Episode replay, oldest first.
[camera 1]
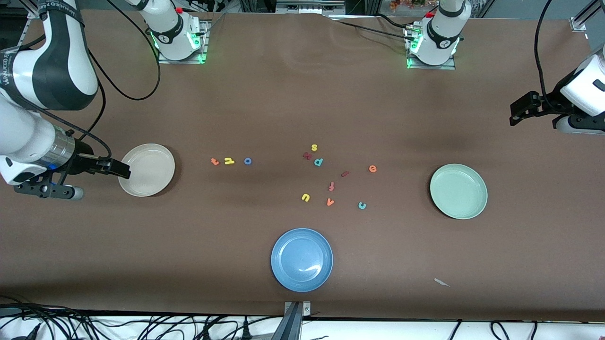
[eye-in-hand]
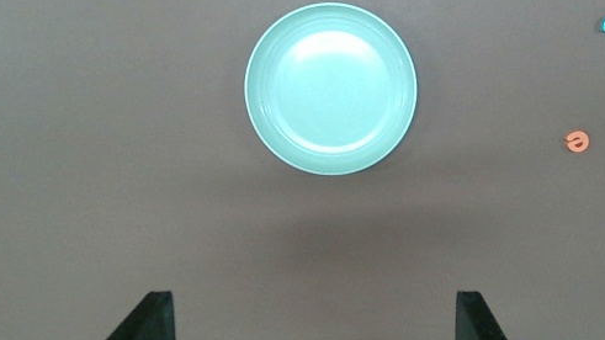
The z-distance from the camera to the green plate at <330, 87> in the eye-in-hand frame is 57cm.
